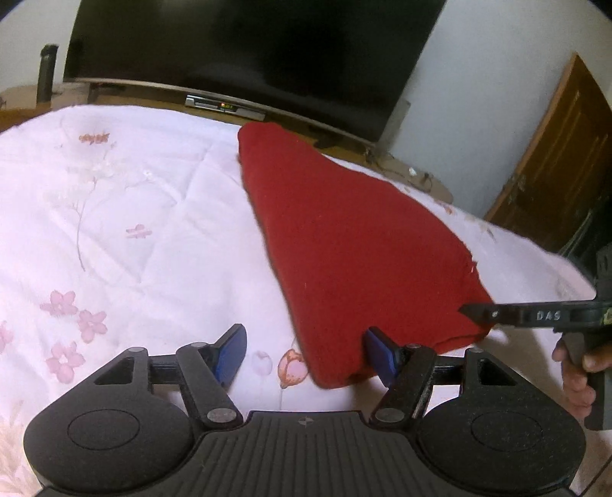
**Question:** So how far away from us is the white floral bed sheet at (115,214) in this picture? Use cm.
**Answer:** 17.0 cm.

**Question:** Is the large dark TV at (260,50) nearer the camera than the red cloth at (344,245) is? Write 1 for yes and 0 for no.
**Answer:** 0

**Question:** How far do you reckon the red cloth at (344,245) is from the white floral bed sheet at (115,214)? Use cm.
**Answer:** 16.9 cm.

**Question:** How far is the spot at (197,403) from where the picture was taken? Use cm.
**Answer:** 6.5 cm.

**Question:** How much distance separates the camera from the spot at (160,190)? Use cm.
**Answer:** 21.2 cm.

